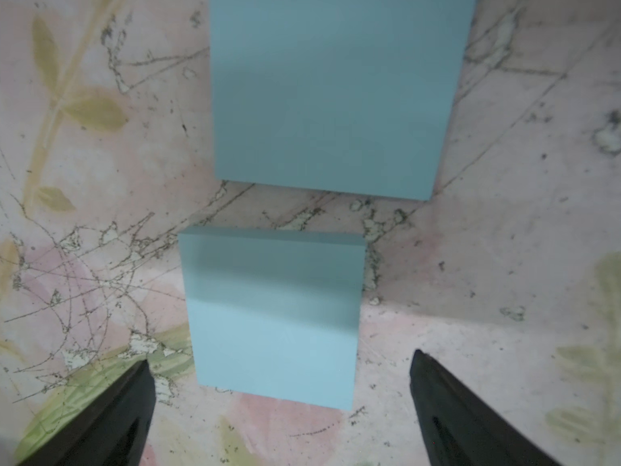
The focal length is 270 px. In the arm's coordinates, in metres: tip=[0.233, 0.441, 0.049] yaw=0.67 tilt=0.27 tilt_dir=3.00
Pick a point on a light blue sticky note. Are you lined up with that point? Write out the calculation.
Light blue sticky note: pixel (272, 285)
Going straight down, the gripper lands at: (292, 330)
Offset right in the image ≈ -0.009 m
Offset up in the image ≈ 0.020 m
Image right, in the arm's axes = (cos(yaw), sin(yaw)) = (cos(0.67), sin(0.67)) = (0.784, 0.621)
Image up, in the arm's axes = (-sin(yaw), cos(yaw)) = (-0.621, 0.784)
Move = offset right · image right + offset up · image up = -0.009 · (0.784, 0.621) + 0.020 · (-0.621, 0.784) = (-0.019, 0.010) m
Goal = tip + move = (0.233, 0.441) + (-0.019, 0.010) = (0.214, 0.451) m
Length of the move = √((-0.019)² + 0.010²) = 0.021 m
Lined up (within 0.02 m)? 0.021 ≥ 0.02, so no
